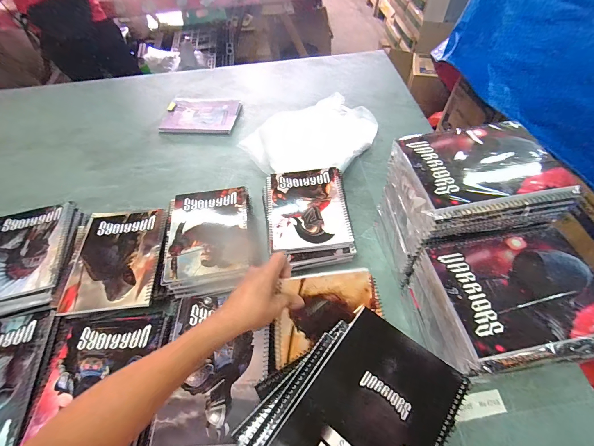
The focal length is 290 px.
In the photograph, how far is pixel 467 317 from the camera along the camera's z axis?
1.100 ft

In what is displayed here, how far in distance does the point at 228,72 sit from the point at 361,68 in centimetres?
50.0

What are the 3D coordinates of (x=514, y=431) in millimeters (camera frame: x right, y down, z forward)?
(316, 302, 406)

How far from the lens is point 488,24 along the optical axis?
982 mm

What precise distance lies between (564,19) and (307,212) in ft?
3.268

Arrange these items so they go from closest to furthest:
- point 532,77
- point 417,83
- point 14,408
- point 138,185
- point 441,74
point 14,408 < point 138,185 < point 532,77 < point 441,74 < point 417,83

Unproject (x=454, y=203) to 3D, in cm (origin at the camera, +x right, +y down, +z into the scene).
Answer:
(20.1, -2.5, 36.3)

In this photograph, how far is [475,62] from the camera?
1.038 metres

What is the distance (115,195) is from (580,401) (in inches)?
40.23

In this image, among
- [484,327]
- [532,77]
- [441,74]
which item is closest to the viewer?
[484,327]

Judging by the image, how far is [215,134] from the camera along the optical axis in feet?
2.878

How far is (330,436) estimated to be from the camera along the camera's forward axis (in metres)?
0.313

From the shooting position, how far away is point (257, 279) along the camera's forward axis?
34.8 centimetres

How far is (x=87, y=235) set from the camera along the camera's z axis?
587 millimetres

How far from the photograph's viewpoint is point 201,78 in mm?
1082

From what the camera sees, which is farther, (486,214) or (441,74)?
(441,74)

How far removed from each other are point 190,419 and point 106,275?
11.63 inches

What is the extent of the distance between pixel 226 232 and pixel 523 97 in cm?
108.7

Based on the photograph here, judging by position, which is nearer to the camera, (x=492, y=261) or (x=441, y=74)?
(x=492, y=261)

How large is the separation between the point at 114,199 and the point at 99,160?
0.214m

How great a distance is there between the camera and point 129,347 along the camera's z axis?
1.479 ft

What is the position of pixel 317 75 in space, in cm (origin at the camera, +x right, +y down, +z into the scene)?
(7.8, -54.1, 107.7)

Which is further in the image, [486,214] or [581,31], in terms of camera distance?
[581,31]
